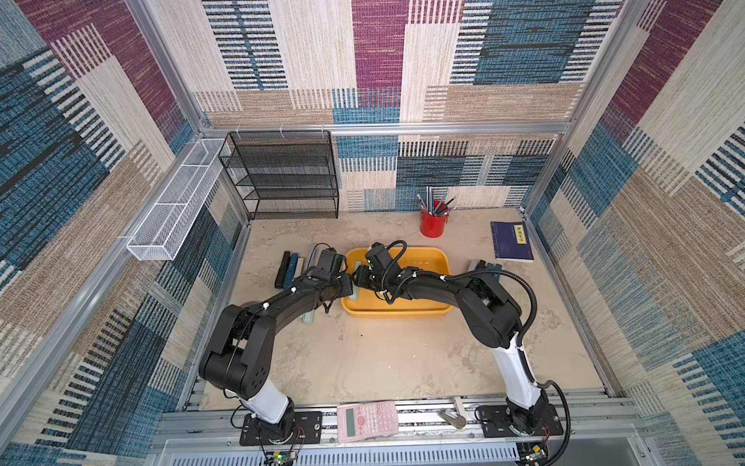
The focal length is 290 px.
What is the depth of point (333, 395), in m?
0.801
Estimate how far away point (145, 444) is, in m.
0.719
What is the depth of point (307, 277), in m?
0.701
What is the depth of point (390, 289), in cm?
75.0
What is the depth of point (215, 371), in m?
0.462
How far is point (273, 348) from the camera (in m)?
0.498
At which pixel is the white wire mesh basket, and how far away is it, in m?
(157, 237), 0.711 m
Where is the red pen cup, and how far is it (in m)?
(431, 226), 1.115 m
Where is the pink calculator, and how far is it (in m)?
(361, 419), 0.751 m
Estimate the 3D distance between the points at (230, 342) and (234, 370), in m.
0.066
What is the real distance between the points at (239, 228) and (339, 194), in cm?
45.6
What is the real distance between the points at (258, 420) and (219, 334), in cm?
28.7
